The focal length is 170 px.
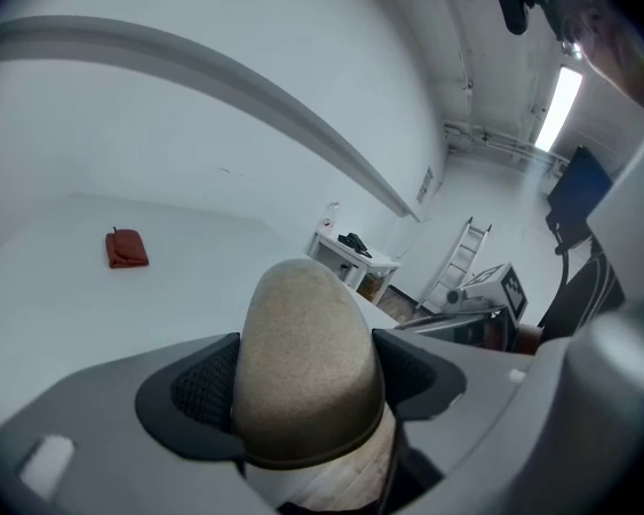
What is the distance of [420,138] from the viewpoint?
1617 millimetres

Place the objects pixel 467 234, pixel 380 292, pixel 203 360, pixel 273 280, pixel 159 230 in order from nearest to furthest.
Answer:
pixel 203 360 < pixel 273 280 < pixel 159 230 < pixel 380 292 < pixel 467 234

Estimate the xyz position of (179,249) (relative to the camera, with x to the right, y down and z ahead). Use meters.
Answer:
(-0.391, -0.021, 0.387)

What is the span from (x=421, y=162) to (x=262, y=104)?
2001 millimetres

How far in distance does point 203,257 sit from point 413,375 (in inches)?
19.93

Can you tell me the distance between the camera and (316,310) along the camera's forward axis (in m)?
0.091

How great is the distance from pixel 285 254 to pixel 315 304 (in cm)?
60.8

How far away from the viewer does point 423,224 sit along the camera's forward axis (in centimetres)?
290.8

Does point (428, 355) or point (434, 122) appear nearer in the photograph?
point (428, 355)

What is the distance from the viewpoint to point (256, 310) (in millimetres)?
94

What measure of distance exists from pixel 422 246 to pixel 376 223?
147.6 centimetres

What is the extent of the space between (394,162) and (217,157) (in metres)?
1.486

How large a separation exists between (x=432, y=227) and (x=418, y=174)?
1285 mm

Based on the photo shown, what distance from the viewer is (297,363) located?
0.071 meters

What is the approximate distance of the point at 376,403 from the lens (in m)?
0.072

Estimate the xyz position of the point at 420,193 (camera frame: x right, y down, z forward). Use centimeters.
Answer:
(143.7, -92.4, 225.1)

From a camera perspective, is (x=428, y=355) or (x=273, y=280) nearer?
(x=428, y=355)

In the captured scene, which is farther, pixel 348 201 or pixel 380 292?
pixel 380 292

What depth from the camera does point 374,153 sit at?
123.6 cm

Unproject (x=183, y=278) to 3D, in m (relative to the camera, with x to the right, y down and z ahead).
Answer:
(-0.298, 0.046, 0.308)

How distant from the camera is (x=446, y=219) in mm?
2651

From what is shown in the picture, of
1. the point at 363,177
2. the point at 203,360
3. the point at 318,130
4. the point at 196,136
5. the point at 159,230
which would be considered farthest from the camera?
the point at 363,177

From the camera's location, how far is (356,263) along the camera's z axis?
46.89 inches
